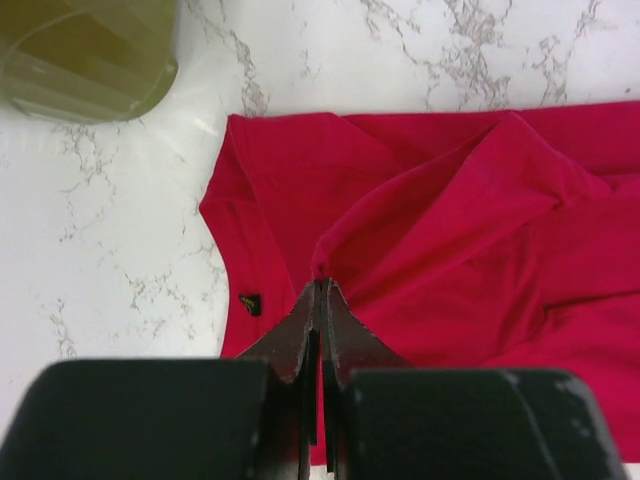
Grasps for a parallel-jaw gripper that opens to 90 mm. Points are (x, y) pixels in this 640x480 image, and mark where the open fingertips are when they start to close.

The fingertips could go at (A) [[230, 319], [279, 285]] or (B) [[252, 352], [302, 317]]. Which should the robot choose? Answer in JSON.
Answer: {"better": "A", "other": "misses"}

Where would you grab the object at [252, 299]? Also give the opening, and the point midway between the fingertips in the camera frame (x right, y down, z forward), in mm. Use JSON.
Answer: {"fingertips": [[237, 312], [273, 294]], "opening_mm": 32, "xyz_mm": [-53, 47, 296]}

